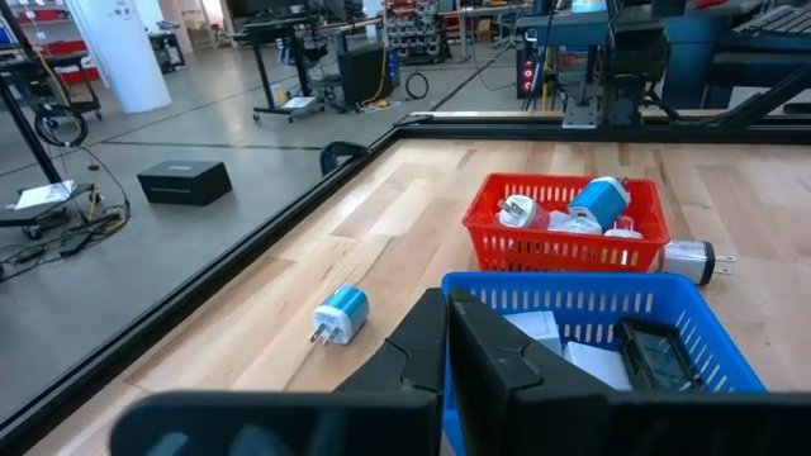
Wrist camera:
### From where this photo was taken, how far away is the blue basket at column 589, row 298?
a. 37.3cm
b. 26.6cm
b

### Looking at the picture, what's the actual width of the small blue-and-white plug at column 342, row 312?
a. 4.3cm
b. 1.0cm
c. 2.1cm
a

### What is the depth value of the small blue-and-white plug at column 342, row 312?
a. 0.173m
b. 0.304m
b

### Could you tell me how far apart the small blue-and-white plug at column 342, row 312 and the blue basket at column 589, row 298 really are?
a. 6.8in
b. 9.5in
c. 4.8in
a

